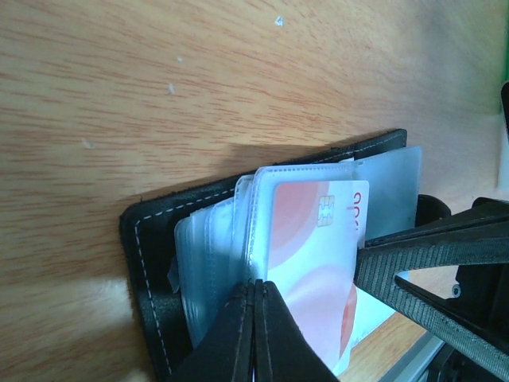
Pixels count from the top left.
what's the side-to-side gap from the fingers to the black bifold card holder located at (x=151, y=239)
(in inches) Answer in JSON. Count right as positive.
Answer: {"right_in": -1.0}
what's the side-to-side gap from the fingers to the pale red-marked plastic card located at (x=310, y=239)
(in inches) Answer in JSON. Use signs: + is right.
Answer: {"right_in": 0.8}
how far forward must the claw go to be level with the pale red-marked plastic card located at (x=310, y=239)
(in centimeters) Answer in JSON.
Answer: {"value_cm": 2.0}
